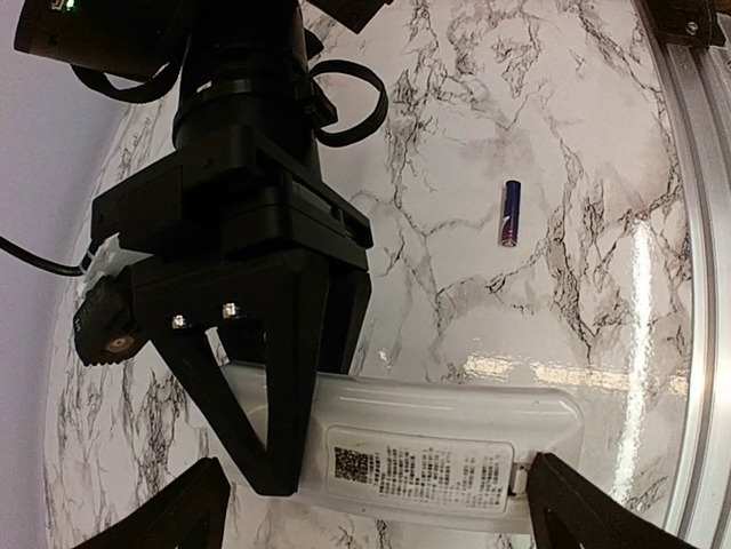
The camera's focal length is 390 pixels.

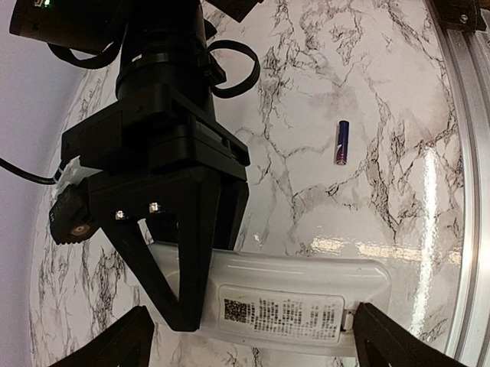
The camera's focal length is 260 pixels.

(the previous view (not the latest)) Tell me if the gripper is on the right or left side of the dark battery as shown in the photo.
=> Left.
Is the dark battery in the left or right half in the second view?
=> Right.
